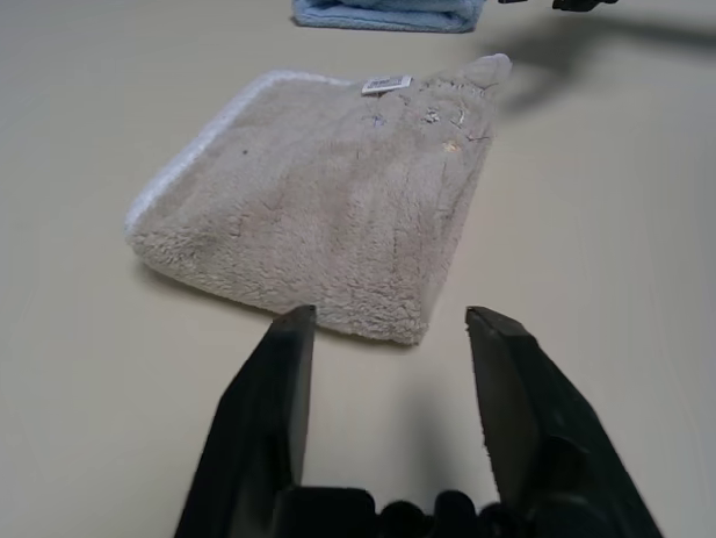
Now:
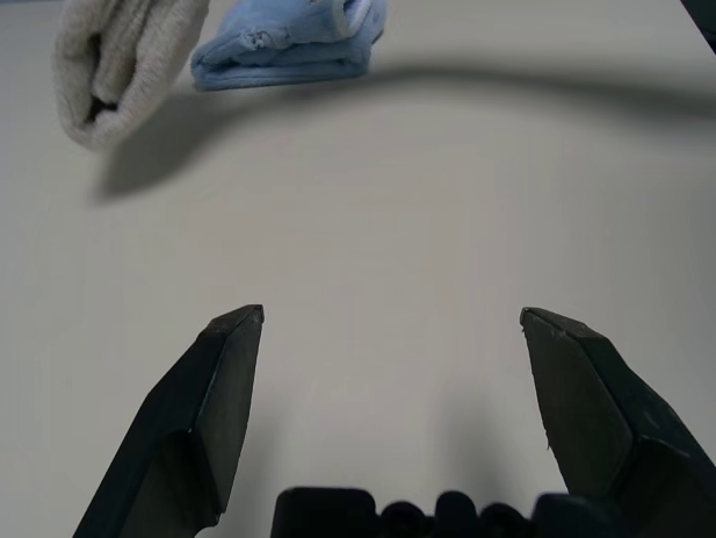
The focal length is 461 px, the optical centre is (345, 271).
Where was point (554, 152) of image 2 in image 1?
[675, 135]
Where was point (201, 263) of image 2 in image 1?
hidden
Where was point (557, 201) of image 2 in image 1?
[676, 184]
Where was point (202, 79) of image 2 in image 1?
[302, 13]
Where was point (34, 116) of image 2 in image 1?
[130, 28]
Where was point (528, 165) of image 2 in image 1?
[645, 144]
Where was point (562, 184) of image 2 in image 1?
[682, 167]
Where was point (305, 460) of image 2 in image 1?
[393, 388]
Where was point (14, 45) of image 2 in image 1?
out of view
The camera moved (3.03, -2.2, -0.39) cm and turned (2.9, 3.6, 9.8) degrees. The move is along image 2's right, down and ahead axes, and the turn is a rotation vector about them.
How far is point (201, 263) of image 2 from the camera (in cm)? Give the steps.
Same point in image 1: hidden, so can't triangulate
Depth ≈ 25.3 cm
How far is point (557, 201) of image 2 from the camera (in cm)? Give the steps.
Same point in image 1: (676, 184)
Lens distortion: small
Without the rotation = (676, 184) rotated by (-2.9, -3.6, -9.8) degrees = (614, 161)
Parallax in x = 614 - 557 = 57 px
Pixels from centre = 614 - 345 = 269 px
Depth = (focal length * move right - pixels from centre * move ahead) / parallax = (461 * 3.03 - 269 * (-0.39)) / 57 = (1396.83 - (-104.91)) / 57 = 1501.74 / 57 = 26.3 cm
